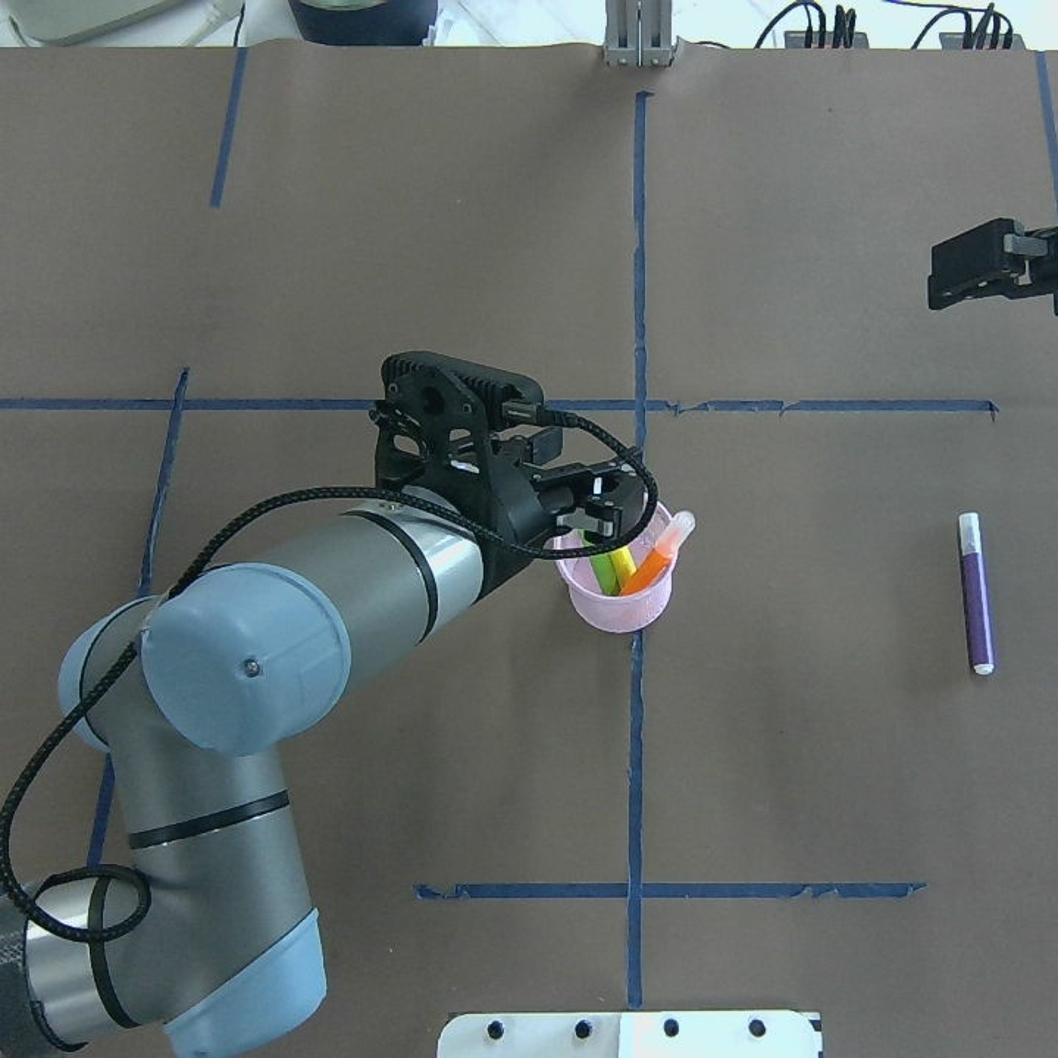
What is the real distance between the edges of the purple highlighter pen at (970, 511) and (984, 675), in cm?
13.6
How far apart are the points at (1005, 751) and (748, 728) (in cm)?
20.0
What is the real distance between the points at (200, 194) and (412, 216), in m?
0.202
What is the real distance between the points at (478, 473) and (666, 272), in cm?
48.1
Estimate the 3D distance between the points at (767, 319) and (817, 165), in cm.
17.8
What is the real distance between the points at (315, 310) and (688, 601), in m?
0.435
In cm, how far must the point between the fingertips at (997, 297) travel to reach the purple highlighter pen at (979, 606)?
27.6
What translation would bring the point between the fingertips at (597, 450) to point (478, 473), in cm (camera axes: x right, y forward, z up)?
-5.0, -17.3, -2.5
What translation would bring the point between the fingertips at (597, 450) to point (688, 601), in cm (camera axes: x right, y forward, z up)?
6.5, 13.5, -11.2
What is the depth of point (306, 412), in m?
0.893
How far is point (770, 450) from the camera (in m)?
0.888
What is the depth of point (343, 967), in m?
0.735
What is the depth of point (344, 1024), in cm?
72.4
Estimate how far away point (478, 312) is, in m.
0.931
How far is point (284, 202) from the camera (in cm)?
97.0
